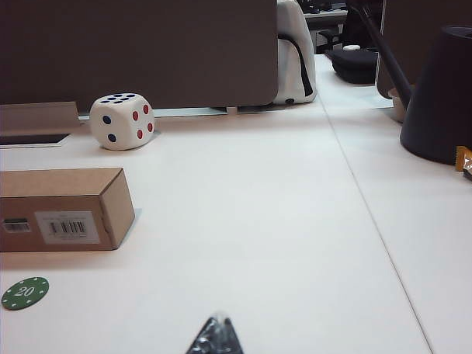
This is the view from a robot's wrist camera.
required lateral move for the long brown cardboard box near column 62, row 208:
left
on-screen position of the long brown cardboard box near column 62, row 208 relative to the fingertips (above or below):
above
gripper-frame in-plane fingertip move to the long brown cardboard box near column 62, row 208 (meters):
left 0.184 and down 0.125
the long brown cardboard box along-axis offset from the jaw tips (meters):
0.220
